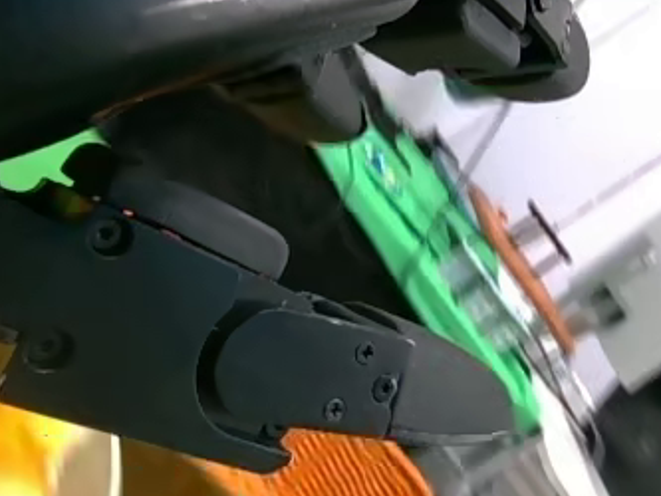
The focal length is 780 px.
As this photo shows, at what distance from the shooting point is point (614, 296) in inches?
62.07

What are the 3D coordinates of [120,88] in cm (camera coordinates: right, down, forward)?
(-2.0, -1.6, 7.8)

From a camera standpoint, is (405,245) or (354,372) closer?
(354,372)

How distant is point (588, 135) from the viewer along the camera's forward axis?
2.096m

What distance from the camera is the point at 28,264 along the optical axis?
0.096 m

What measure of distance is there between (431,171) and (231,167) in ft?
2.524

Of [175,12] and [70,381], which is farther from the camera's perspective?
[70,381]

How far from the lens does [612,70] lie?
2061 millimetres

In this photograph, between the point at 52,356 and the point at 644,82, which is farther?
the point at 644,82

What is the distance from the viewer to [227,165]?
1.046 metres

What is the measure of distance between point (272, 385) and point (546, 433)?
1.196 meters

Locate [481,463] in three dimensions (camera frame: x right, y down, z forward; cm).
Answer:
(22.4, 31.8, 114.6)

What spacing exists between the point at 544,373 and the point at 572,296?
315mm

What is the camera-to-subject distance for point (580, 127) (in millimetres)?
2093

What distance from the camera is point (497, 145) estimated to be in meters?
2.108

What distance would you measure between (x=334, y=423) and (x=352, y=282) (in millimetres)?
972

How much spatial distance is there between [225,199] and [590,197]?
1389 millimetres

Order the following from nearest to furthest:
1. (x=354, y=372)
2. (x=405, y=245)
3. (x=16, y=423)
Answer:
(x=354, y=372), (x=16, y=423), (x=405, y=245)

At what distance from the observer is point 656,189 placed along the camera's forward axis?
2.121 metres

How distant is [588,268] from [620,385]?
30.8cm

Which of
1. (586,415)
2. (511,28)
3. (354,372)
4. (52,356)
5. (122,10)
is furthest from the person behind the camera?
(586,415)

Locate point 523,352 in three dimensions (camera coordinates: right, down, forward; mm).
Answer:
(319, 173, 1270)

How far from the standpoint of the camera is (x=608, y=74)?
6.768 ft
